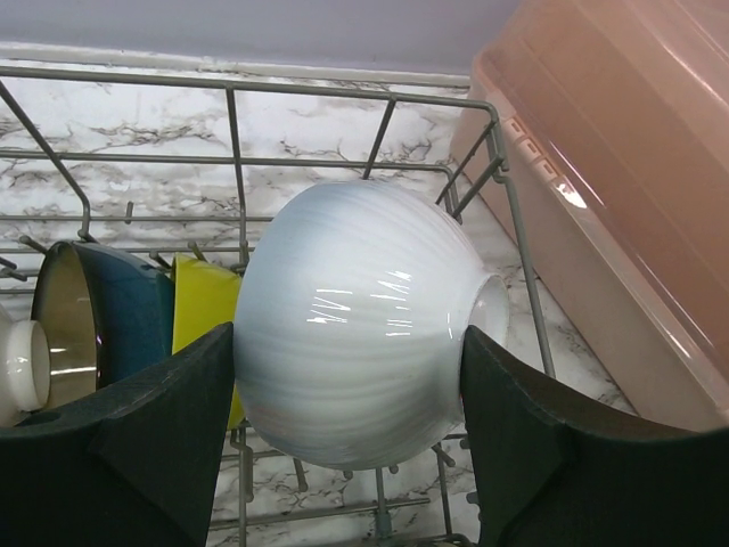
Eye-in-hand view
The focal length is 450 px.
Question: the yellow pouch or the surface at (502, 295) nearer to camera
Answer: Yellow pouch not found.

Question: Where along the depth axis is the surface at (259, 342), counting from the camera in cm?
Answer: 13.8 cm.

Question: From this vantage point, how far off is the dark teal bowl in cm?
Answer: 19.3 cm.

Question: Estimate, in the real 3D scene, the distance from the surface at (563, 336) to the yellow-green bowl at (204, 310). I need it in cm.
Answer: 31.7 cm.

